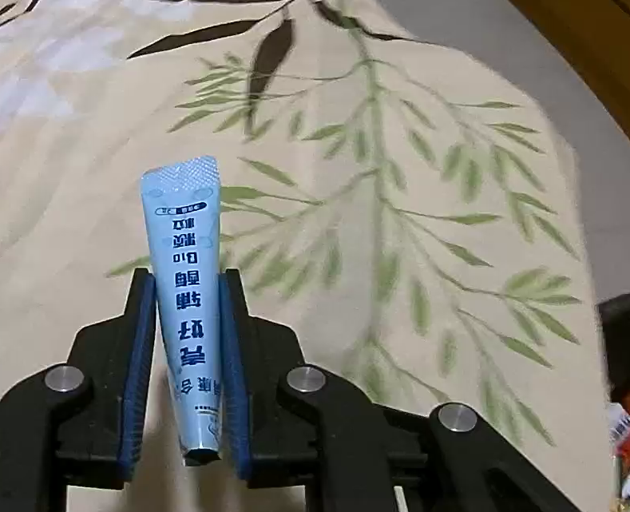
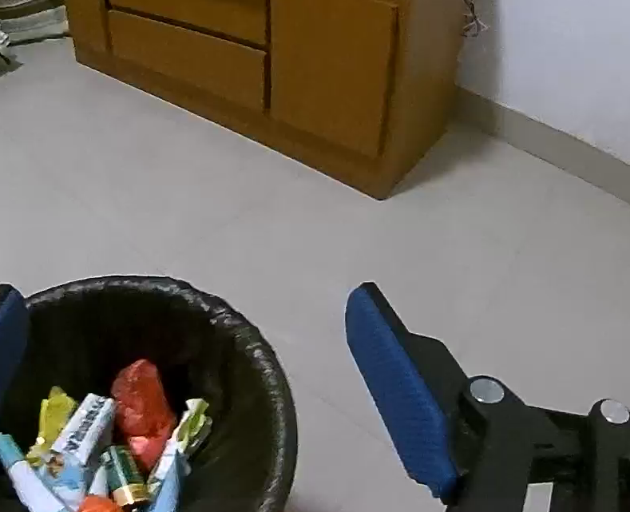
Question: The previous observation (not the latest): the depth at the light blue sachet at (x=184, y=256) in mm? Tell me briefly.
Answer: That's 118 millimeters.

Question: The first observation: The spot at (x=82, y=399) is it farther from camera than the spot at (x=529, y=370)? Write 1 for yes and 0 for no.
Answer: 0

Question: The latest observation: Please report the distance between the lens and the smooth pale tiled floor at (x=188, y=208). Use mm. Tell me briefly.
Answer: Roughly 1139 millimeters from the viewpoint.

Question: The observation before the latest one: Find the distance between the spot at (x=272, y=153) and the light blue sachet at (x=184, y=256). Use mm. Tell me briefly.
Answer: About 98 millimeters, straight-line.

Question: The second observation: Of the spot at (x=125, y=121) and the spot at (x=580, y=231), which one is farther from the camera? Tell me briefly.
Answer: The spot at (x=125, y=121) is the more distant one.

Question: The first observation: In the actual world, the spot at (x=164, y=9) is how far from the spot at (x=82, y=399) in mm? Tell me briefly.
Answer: About 296 millimeters.

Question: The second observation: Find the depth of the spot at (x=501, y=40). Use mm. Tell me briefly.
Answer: Roughly 1305 millimeters from the viewpoint.

